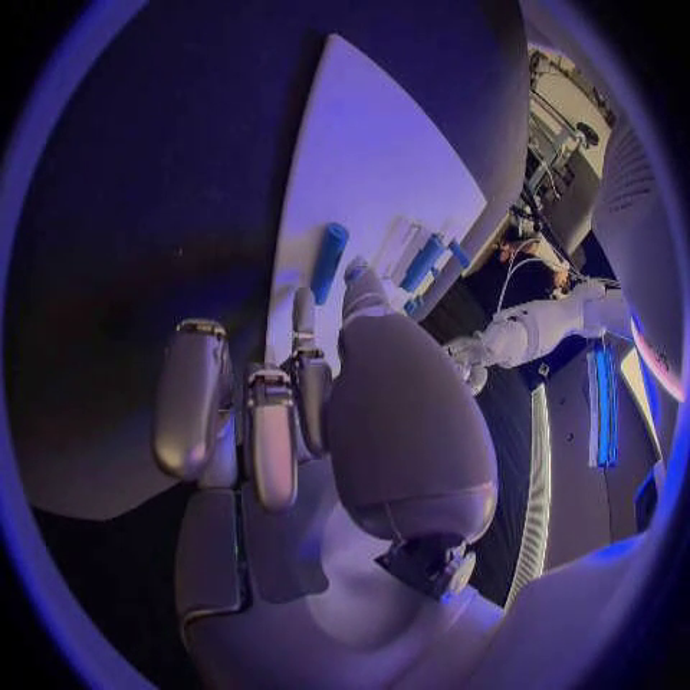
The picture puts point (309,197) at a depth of 9.2 centimetres.
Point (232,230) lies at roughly 8.1 centimetres from the camera.
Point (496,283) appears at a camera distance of 192.2 centimetres.
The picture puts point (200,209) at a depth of 6.3 centimetres.
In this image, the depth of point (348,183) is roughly 9.9 centimetres.
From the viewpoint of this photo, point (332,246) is 11.0 centimetres away.
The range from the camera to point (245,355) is 15.4 centimetres.
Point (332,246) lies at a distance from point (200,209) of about 7.3 centimetres.
